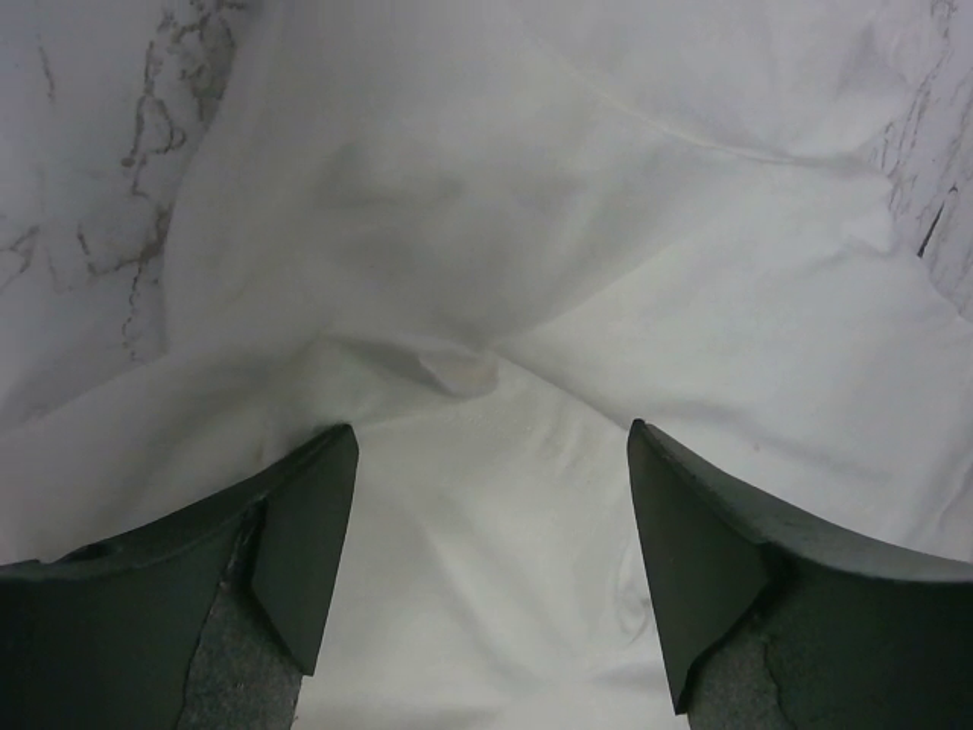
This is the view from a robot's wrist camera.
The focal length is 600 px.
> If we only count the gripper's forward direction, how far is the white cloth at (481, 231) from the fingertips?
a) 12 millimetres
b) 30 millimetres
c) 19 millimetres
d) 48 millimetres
d
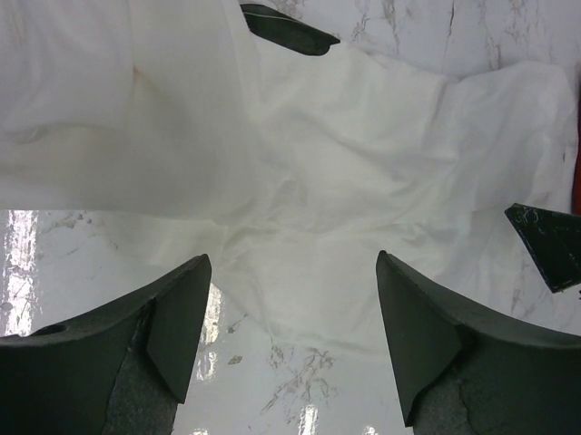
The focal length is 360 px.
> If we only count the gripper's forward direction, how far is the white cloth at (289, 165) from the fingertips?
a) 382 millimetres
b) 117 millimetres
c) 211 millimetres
b
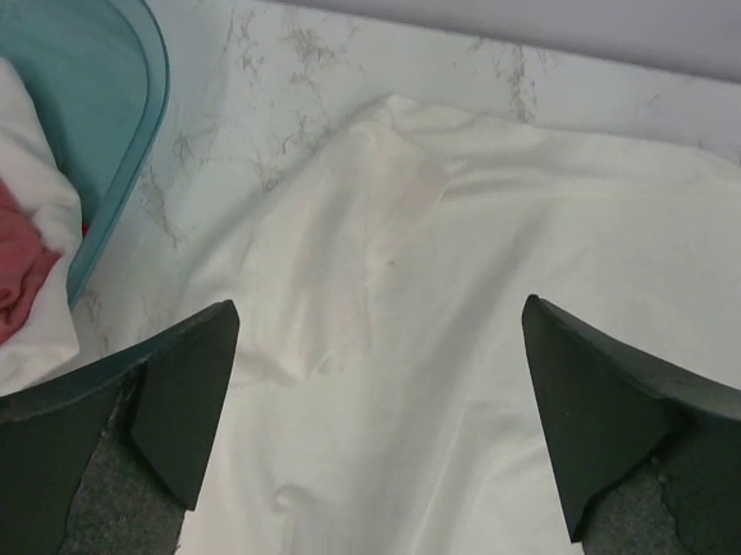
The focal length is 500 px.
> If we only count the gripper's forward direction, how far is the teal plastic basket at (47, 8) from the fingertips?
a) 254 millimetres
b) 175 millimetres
a
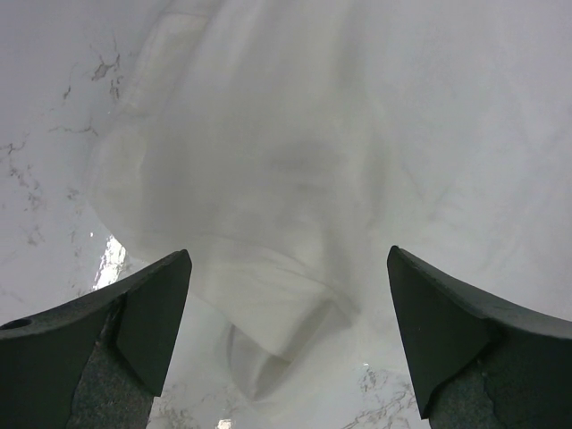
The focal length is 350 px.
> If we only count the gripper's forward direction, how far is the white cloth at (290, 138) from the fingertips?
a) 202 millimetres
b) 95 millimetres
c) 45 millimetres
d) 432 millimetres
b
